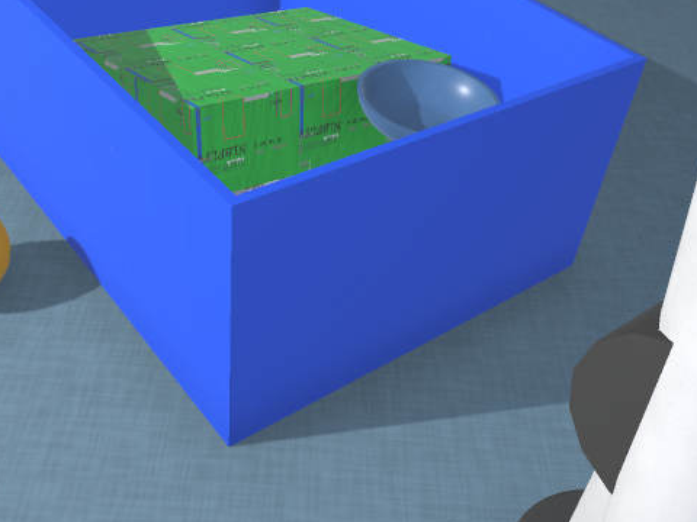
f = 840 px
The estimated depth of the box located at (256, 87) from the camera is 50.4 centimeters.
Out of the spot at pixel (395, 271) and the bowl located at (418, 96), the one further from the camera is the bowl located at (418, 96).
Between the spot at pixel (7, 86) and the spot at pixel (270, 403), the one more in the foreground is the spot at pixel (270, 403).
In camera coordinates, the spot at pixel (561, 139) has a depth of 51.1 centimeters.
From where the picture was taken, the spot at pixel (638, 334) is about 27.7 centimeters away.
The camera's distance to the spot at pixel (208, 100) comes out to 48.0 centimeters.
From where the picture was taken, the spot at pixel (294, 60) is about 55.8 centimeters away.
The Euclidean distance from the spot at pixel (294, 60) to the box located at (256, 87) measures 6.4 centimeters.
